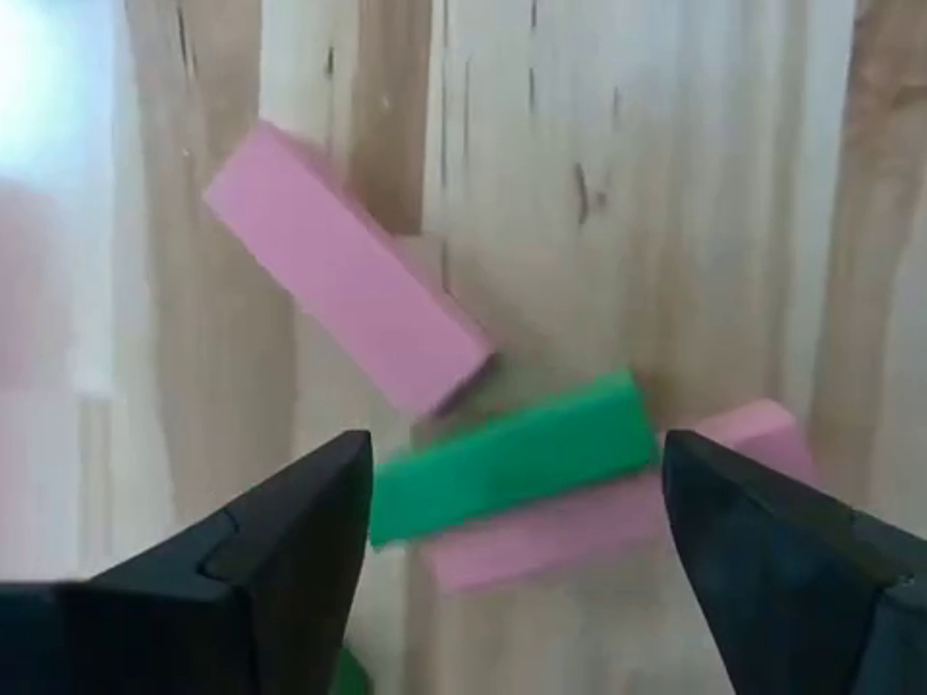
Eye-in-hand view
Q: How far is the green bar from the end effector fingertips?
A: ~0.7 cm
